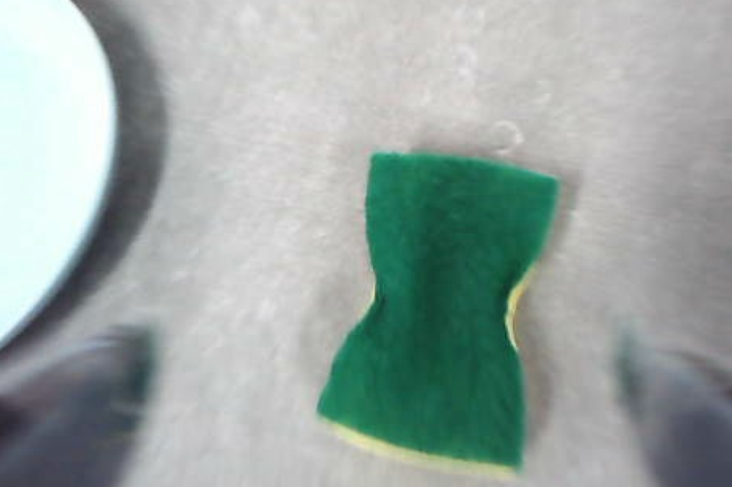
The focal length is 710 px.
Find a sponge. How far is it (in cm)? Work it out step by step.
Position in the image: (427, 384)
Endpoints: (416, 458), (457, 158)
Size in pixels = √((457 − 416)² + (458 − 158)²) = 303 px
Real size ≈ 9.9 cm
Depth = focal length × real size / size in pixels = 710 × 9.9 / 303 = 23.2 cm
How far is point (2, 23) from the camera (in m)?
0.324
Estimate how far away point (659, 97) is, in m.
0.286
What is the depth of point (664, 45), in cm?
29.4
